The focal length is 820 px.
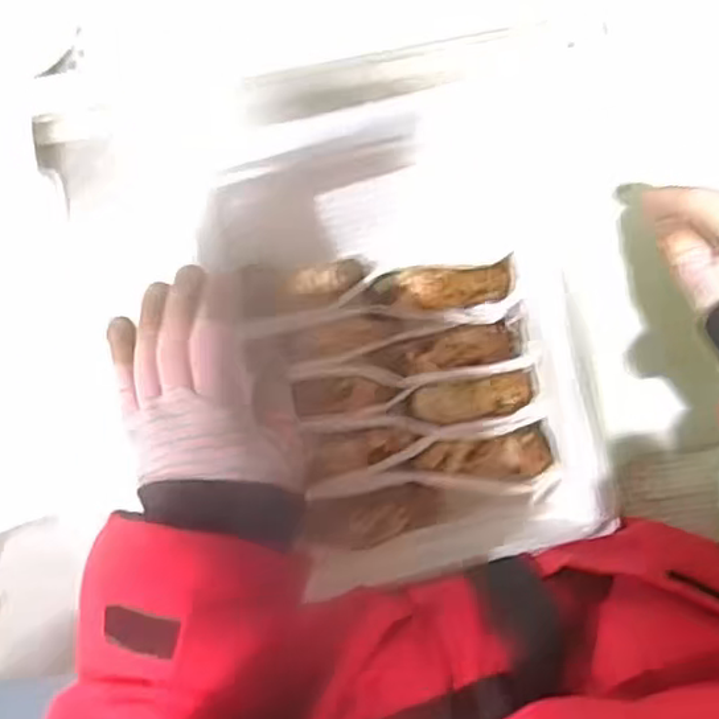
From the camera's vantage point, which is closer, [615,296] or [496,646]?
[496,646]

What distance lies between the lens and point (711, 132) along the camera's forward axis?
2.025ft

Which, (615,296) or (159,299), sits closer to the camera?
(159,299)

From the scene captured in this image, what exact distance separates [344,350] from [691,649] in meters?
0.272

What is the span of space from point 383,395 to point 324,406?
4.0cm

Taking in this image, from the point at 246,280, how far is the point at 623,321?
27.4 cm

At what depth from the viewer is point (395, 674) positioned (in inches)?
15.73

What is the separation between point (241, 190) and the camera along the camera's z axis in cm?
53.7

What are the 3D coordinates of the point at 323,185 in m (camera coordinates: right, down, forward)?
(-0.024, -0.117, 0.550)

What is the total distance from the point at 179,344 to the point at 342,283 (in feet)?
0.464

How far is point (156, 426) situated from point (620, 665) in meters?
0.254

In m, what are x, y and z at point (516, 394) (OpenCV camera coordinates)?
(0.104, 0.023, 0.538)

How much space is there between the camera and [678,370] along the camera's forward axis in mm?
604

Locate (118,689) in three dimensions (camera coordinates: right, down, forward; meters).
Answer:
(-0.108, 0.148, 0.381)

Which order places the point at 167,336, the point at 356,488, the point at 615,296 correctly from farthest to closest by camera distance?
the point at 615,296 > the point at 356,488 > the point at 167,336

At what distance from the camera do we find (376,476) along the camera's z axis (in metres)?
0.538

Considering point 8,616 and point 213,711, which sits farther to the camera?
point 8,616

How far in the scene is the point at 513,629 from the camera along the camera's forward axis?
38.9cm

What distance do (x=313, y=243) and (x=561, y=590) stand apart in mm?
277

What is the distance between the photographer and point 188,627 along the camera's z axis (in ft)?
1.229

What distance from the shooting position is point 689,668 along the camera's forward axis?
1.213 feet

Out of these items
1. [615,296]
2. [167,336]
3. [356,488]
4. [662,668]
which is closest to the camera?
[662,668]

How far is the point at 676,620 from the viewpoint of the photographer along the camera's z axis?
38.8cm
